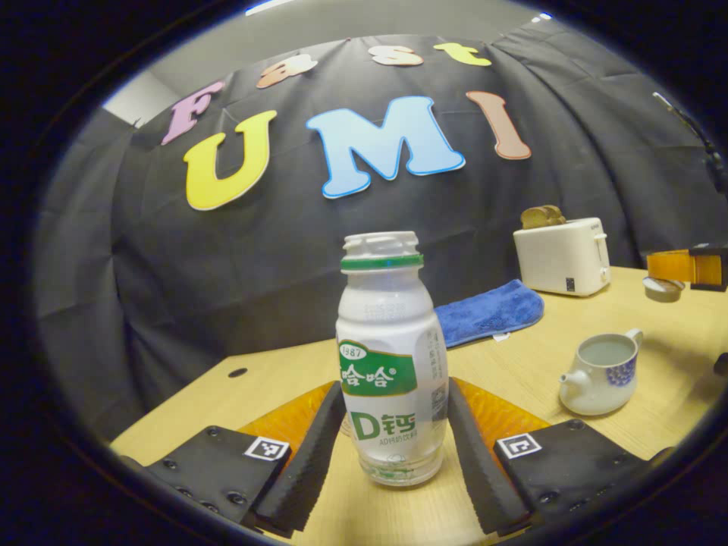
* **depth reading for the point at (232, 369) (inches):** 21.6
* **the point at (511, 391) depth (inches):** 8.0
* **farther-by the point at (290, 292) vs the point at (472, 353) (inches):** 11.4
